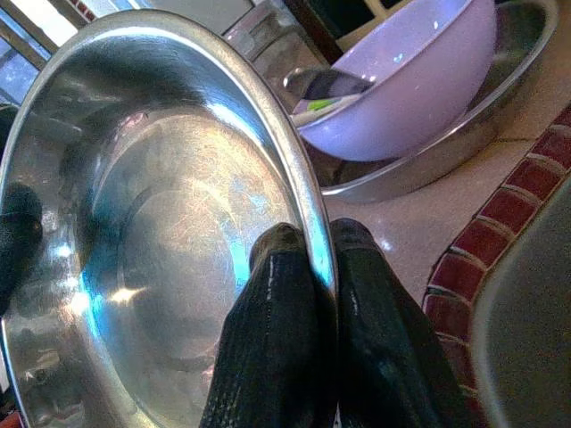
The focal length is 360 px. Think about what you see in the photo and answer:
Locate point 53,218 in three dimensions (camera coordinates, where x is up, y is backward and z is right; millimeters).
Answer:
(-4, -163, -105)

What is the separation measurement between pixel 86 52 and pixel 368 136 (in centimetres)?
13.4

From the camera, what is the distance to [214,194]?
12.5cm

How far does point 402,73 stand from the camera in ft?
0.57

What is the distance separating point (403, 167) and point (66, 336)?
0.600ft

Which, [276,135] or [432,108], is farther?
[432,108]

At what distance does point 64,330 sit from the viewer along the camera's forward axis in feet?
0.54

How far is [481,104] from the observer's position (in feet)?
0.57

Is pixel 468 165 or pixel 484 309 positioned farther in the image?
pixel 468 165

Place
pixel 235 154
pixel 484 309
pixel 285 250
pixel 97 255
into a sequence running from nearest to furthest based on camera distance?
pixel 285 250 → pixel 235 154 → pixel 484 309 → pixel 97 255

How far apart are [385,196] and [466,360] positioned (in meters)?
0.10

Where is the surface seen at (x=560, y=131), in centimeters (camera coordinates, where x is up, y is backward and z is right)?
(3.7, -16.6, 12.9)

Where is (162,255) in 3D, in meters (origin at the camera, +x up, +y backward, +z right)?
(-0.018, -0.144, -0.049)

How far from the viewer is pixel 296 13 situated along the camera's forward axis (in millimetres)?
379

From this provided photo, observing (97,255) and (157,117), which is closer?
(157,117)

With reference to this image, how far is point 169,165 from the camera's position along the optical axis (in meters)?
0.14

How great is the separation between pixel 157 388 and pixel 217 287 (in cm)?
6.0

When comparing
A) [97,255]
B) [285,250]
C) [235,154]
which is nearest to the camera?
[285,250]

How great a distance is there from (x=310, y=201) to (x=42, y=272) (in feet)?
0.50

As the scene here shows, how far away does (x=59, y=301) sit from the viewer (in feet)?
0.54

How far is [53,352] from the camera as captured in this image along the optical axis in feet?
0.53

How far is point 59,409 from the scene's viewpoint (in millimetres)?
152

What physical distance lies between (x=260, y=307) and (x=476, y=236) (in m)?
0.13
